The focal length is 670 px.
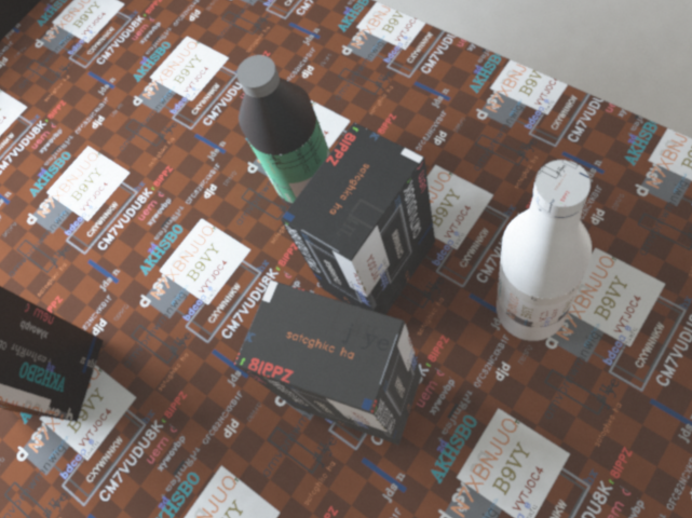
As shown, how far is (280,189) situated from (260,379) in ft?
0.73

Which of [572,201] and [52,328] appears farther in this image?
[52,328]

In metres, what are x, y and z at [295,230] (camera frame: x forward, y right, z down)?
(0.487, -0.037, -0.021)

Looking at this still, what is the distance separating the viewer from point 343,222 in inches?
18.72

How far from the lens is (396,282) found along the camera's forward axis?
0.58 meters

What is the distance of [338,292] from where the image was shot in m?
0.59

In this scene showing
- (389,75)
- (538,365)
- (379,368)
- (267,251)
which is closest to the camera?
(379,368)

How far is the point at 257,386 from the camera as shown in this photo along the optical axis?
60.5 cm

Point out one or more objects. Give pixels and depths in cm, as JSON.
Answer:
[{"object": "box", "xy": [333, 359], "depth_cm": 43.1}, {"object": "bottle", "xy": [280, 126], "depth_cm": 53.8}]

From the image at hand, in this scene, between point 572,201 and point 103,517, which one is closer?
point 572,201

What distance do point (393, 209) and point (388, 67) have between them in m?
0.28

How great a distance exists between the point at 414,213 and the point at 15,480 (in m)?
0.42

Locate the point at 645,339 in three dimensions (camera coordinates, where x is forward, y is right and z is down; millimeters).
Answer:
(562, 251, 68)

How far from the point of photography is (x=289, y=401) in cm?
55.2

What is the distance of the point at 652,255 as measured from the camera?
1.925 feet

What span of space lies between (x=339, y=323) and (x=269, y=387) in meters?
0.10

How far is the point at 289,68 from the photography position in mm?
732

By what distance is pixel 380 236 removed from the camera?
0.49 metres
